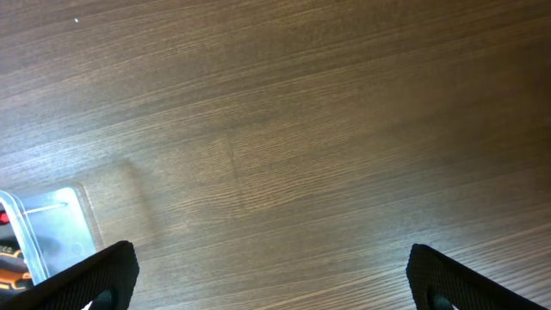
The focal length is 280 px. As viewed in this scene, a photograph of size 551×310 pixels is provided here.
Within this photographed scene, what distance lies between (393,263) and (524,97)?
259 millimetres

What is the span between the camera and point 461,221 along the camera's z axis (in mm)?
346

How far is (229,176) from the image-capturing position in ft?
1.113

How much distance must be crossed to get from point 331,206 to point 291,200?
50mm

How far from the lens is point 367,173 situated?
0.341 m

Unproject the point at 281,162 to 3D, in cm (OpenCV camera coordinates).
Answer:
(1.1, 1.0, 33.9)

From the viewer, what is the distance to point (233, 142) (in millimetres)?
337

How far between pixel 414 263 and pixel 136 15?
0.372 m

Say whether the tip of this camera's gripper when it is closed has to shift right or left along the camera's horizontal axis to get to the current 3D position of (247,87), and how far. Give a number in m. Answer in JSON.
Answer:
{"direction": "left", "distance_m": 0.030}

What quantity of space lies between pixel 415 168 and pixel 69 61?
43.6 centimetres

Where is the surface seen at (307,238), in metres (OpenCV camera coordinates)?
(0.043, 0.105, 0.345)

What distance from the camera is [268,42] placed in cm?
33.0

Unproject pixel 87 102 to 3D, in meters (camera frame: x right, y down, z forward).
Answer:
(-0.223, -0.061, 0.332)

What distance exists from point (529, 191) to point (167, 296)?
1.545ft

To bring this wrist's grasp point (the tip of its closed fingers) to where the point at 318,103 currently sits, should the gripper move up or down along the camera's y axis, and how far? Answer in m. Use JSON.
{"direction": "up", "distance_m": 0.095}

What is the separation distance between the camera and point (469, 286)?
0.218ft

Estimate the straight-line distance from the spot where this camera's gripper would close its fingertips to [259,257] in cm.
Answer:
26.8

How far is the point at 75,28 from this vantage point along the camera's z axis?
1.072ft

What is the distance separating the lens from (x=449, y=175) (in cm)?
34.2

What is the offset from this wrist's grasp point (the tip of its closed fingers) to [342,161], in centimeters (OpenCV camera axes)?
(8.4, -2.6, 24.5)

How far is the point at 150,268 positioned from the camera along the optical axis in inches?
13.58
